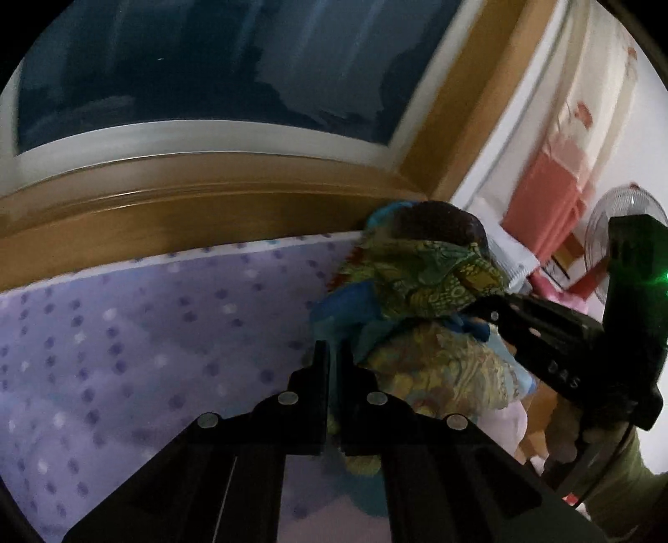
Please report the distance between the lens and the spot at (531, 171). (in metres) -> 0.452 metres.
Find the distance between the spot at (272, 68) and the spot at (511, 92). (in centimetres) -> 43.3 centimetres.
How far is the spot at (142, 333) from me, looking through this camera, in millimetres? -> 186 millimetres.
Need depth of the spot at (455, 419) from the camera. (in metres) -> 0.066 metres.
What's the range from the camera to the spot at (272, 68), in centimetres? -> 22.8 centimetres.
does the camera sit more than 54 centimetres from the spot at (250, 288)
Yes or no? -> No.
